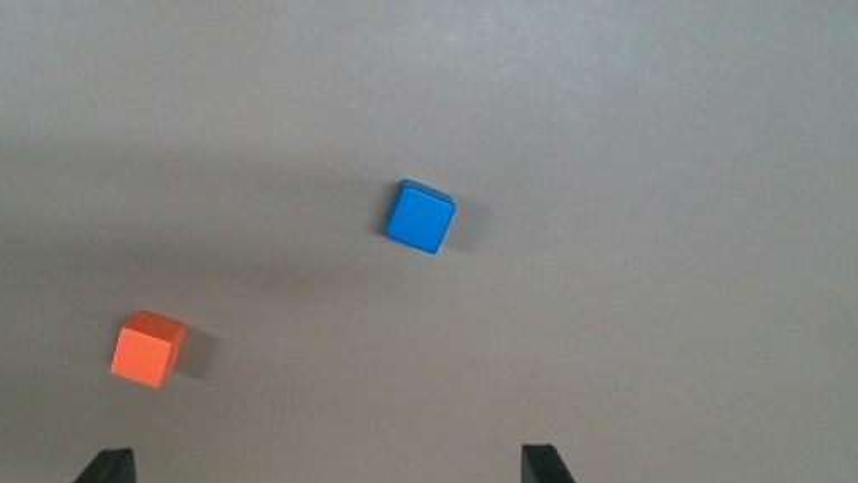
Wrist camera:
Q: Sorting the red block @ column 149, row 343 and the blue block @ column 423, row 215 by pixel x in descending order, which comes first, the blue block @ column 423, row 215 or the red block @ column 149, row 343?
A: The blue block.
Q: In which direction, rightward or leftward from the camera, would a sideways sweep of the red block @ column 149, row 343 bring it into contact with the blue block @ column 423, row 215?
A: Rightward.
